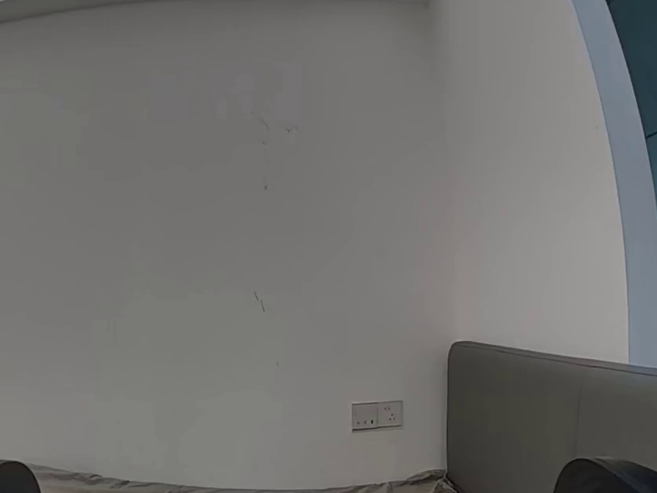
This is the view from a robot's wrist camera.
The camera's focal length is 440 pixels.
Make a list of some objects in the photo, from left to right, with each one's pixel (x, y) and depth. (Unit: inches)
1. white wall socket: [364, 415]; 56.1 in
2. white wall socket: [391, 413]; 56.3 in

